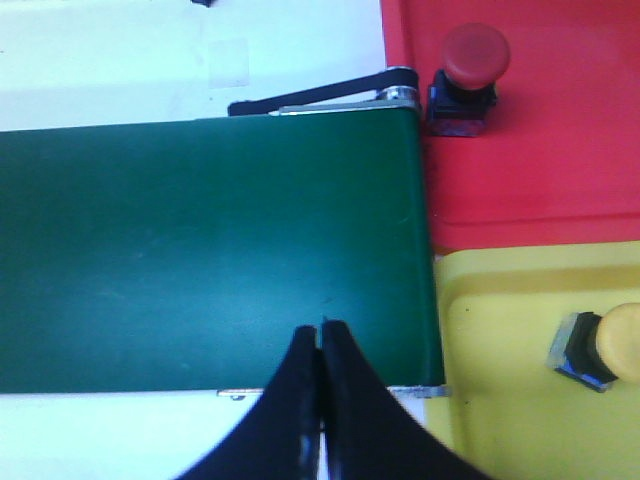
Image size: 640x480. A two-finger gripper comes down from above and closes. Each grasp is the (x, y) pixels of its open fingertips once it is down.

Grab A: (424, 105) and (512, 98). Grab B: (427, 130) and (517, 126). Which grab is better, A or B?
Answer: A

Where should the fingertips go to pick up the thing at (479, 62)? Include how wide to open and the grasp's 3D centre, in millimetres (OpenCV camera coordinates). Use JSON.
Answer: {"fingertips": [[417, 85], [514, 78]], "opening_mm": 59, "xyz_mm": [92, -90, 306]}

